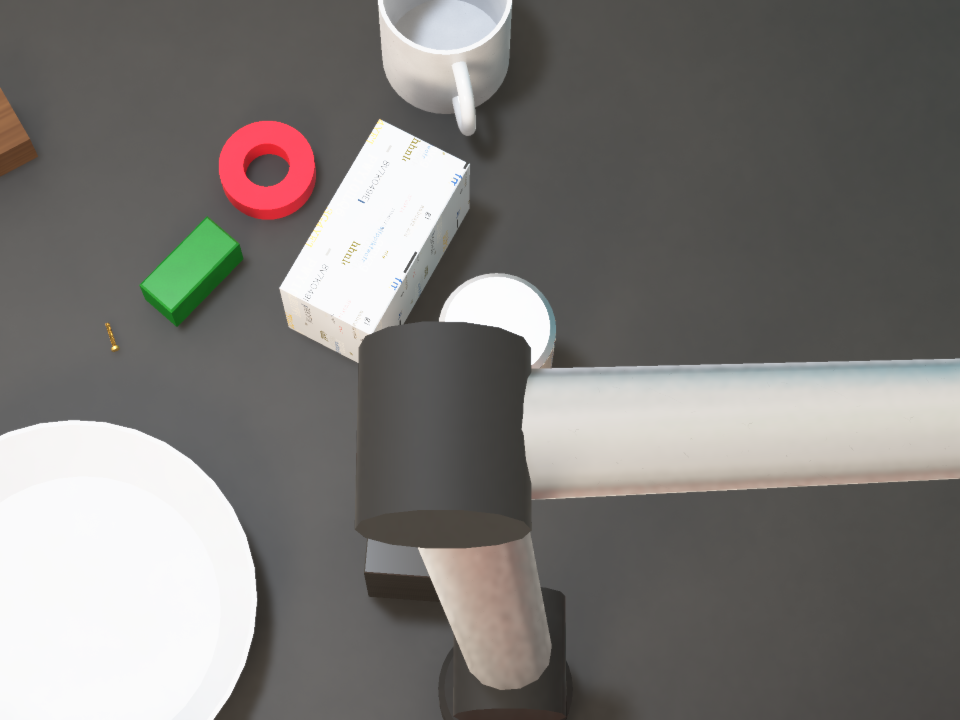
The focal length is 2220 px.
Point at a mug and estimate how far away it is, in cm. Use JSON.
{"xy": [446, 70], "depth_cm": 148.1}
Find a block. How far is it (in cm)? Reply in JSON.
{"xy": [191, 271], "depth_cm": 147.9}
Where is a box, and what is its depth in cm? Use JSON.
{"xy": [376, 241], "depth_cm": 143.4}
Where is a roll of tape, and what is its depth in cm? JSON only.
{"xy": [259, 145], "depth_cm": 152.3}
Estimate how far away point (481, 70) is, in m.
1.50
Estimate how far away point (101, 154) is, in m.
1.54
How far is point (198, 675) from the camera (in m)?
1.43
